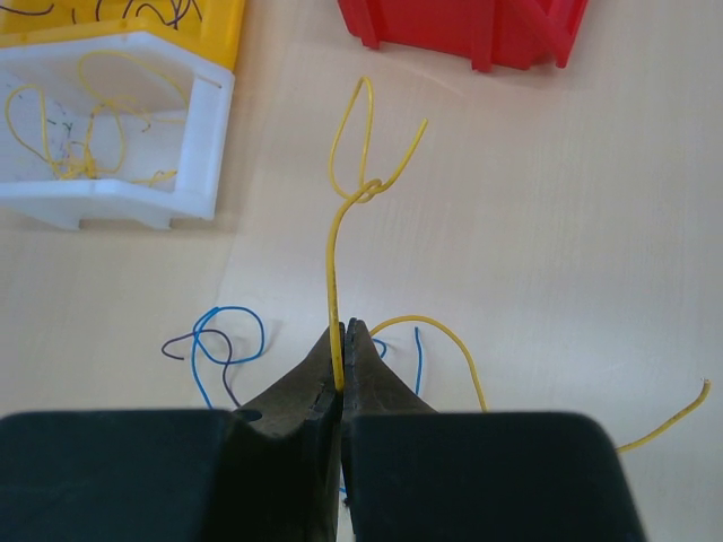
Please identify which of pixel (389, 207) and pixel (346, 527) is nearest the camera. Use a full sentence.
Of pixel (389, 207) and pixel (346, 527), the one in front from the camera's view is pixel (346, 527).
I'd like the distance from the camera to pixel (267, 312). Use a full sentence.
Pixel (267, 312) is at a depth of 12.7 in.
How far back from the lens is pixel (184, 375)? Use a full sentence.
The camera sees pixel (184, 375) at a depth of 12.8 in.
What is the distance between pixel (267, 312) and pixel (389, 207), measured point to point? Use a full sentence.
Between pixel (267, 312) and pixel (389, 207), the distance is 4.5 in.
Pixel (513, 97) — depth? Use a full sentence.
In camera coordinates, pixel (513, 97) has a depth of 12.5 in.
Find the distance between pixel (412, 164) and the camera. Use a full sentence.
Pixel (412, 164) sits 12.7 in from the camera.
